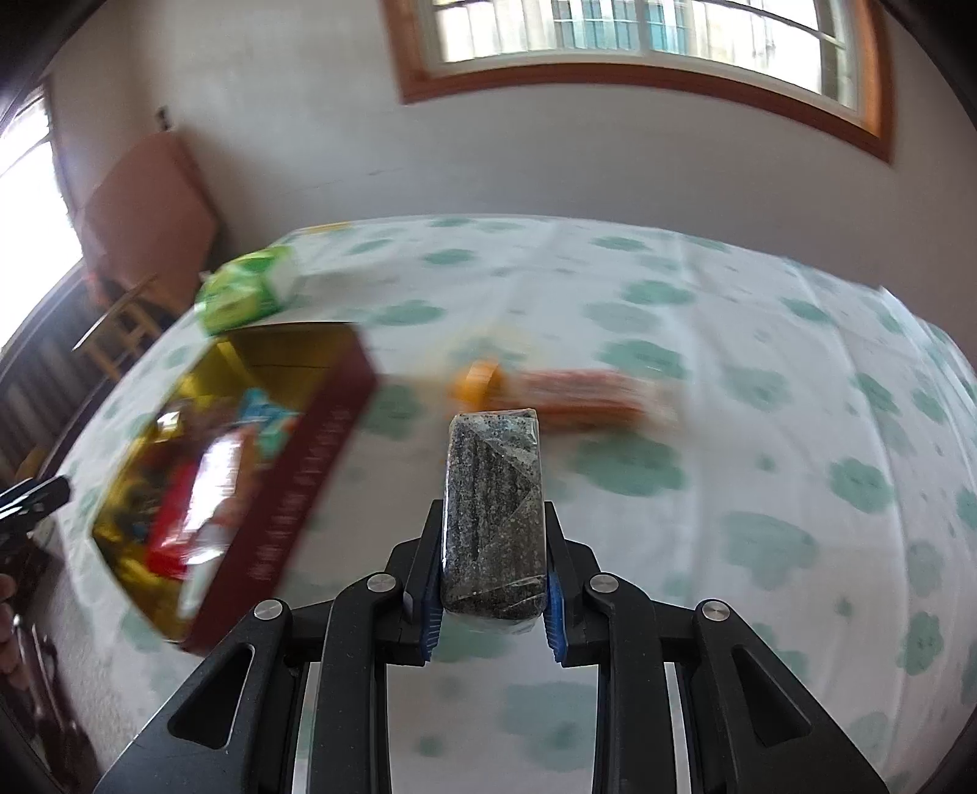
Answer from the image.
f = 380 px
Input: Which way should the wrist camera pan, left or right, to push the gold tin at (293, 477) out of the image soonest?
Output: Right.
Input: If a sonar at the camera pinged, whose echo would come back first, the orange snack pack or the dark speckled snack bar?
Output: The dark speckled snack bar.
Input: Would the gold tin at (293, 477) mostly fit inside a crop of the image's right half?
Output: No.
